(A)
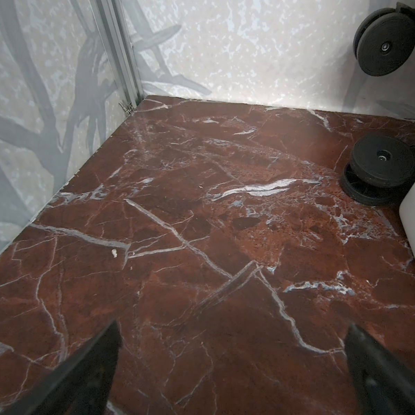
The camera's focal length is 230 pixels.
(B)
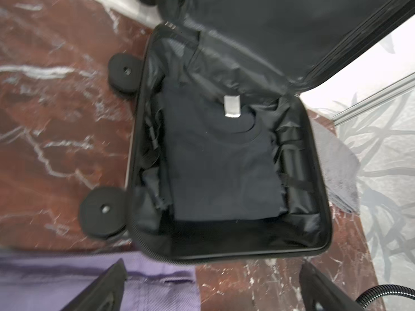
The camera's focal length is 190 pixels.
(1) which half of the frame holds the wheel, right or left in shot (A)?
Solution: Right.
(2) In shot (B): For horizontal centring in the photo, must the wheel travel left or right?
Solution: Right.
